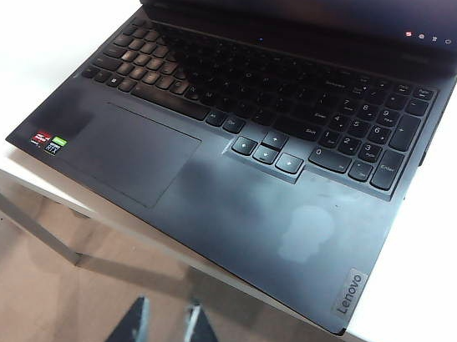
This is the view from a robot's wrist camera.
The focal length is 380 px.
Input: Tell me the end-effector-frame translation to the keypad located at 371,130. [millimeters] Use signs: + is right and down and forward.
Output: 140, 63, 207
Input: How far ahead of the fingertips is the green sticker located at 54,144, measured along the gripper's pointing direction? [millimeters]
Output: 258
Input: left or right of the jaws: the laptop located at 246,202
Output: right
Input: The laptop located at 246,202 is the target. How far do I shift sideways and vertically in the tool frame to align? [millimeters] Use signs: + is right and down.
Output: 41, 104
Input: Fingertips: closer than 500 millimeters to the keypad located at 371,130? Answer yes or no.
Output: Yes
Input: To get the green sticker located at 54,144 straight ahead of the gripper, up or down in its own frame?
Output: down
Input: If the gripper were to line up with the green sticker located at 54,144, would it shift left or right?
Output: left
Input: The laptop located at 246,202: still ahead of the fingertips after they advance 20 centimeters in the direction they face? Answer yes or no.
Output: No
